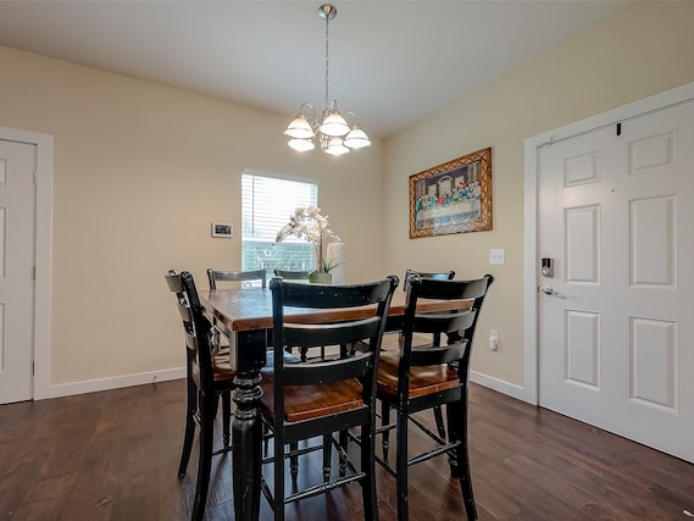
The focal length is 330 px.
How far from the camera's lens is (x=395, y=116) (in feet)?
11.8

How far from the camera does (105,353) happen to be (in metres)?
2.68

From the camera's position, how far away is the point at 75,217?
2590 millimetres

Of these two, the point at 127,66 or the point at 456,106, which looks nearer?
the point at 127,66

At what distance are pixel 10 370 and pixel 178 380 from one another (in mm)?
1170

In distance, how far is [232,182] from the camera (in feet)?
10.7

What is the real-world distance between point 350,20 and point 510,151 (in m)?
1.62

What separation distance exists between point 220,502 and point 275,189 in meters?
2.76

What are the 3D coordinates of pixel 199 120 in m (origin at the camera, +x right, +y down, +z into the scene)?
(-1.41, -1.33, 3.10)

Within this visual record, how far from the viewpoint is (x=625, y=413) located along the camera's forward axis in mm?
2131

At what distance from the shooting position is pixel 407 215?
386 cm

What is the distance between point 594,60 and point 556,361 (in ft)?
6.82

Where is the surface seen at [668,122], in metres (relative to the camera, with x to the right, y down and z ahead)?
(1.82, -0.78, 1.99)

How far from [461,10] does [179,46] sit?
77.8 inches

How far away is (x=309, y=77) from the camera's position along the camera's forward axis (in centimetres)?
282

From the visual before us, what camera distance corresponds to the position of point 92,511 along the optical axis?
135cm

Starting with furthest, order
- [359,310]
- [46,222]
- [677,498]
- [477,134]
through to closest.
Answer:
[477,134]
[46,222]
[677,498]
[359,310]

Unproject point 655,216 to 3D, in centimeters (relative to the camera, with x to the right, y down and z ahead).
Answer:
(179, -26, 203)

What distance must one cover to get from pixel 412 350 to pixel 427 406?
24 centimetres

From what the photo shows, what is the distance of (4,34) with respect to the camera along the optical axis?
2240 mm

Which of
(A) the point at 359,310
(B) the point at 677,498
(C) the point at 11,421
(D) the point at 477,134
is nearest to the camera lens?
(A) the point at 359,310

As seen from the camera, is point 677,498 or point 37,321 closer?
point 677,498
